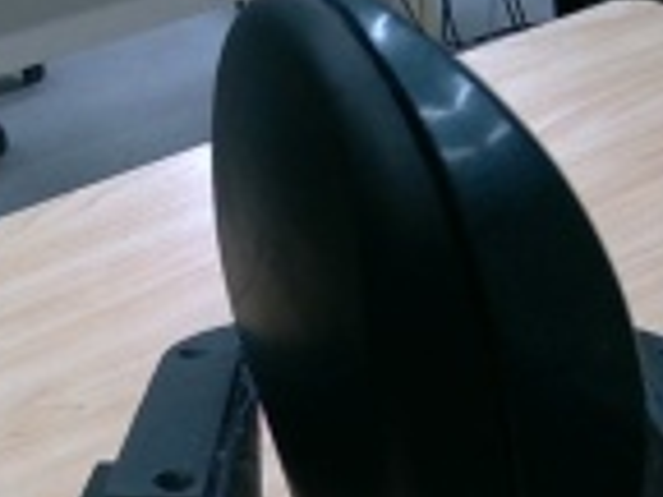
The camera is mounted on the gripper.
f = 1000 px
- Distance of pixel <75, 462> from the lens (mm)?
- 396 mm.
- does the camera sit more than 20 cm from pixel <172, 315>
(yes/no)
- Yes.
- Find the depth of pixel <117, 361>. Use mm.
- 448 mm.
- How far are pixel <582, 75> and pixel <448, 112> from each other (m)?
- 0.592 m.
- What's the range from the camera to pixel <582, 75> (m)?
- 0.641 m.
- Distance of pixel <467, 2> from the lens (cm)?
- 191.3 cm.
